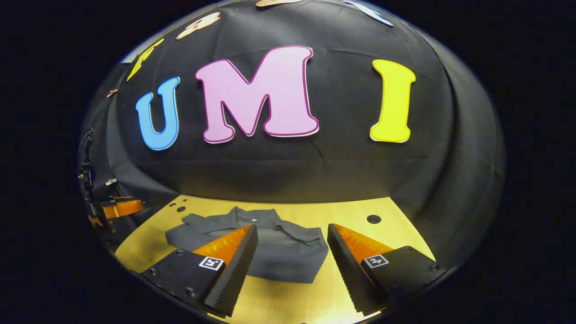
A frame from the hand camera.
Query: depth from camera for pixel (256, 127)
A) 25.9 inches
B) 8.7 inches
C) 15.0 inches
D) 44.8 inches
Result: C)
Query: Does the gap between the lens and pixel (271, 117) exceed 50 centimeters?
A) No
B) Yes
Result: A)
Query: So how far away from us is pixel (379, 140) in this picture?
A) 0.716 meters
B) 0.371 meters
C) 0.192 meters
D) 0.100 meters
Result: B)
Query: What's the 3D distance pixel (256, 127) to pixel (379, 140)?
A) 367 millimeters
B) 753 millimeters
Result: A)
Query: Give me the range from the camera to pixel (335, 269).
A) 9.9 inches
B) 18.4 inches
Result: A)
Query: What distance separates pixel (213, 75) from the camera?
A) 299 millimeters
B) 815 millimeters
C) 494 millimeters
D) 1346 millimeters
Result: A)
